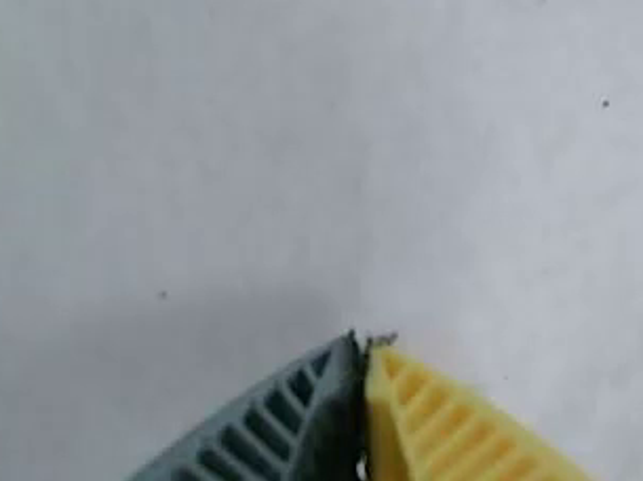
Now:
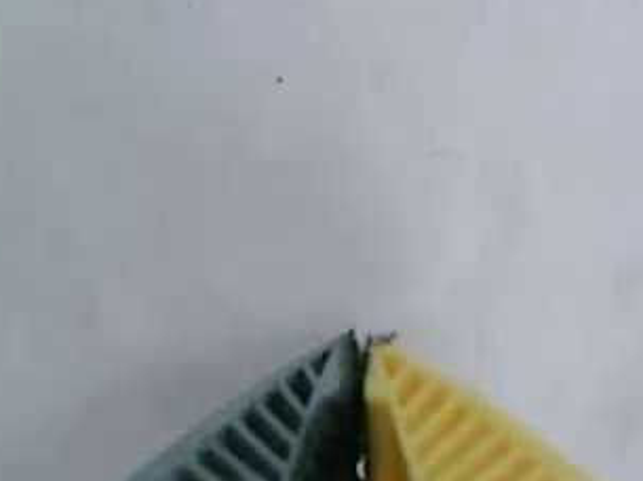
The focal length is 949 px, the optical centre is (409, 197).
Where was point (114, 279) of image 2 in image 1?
[379, 239]
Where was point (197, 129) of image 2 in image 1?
[499, 122]
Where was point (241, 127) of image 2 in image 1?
[542, 134]
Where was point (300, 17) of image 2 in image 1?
[629, 49]
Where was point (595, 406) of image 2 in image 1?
out of view
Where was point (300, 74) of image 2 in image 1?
[612, 103]
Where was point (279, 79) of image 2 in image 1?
[591, 101]
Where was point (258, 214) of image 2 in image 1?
[533, 222]
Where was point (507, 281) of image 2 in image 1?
out of view
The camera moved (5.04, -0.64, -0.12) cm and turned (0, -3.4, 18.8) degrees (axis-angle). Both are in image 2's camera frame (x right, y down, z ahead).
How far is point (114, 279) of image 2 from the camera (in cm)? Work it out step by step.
Same point in image 1: (379, 239)
Lens distortion: small
Corrected for the turn = (379, 239) rotated by (0, 3.4, -18.8) degrees = (449, 237)
Shift in x = 449 − 114 = 335 px
Pixels from centre = 449 − 409 = 40 px
Depth = (focal length × move right − pixels from centre × move ahead) ÷ shift = (949 × 5.04 − 40 × (-0.12)) ÷ 335 = (4782.96 − (-4.8)) ÷ 335 = 4787.76 ÷ 335 = 14.3 cm
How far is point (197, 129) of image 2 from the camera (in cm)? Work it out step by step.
Same point in image 1: (499, 122)
Lens distortion: small
Corrected for the turn = (499, 122) rotated by (0, 3.4, -18.8) degrees = (526, 87)
Shift in x = 526 − 197 = 329 px
Pixels from centre = 526 − 409 = 117 px
Depth = (focal length × move right − pixels from centre × move ahead) ÷ shift = (949 × 5.04 − 117 × (-0.12)) ÷ 329 = (4782.96 − (-14.04)) ÷ 329 = 4797 ÷ 329 = 14.6 cm
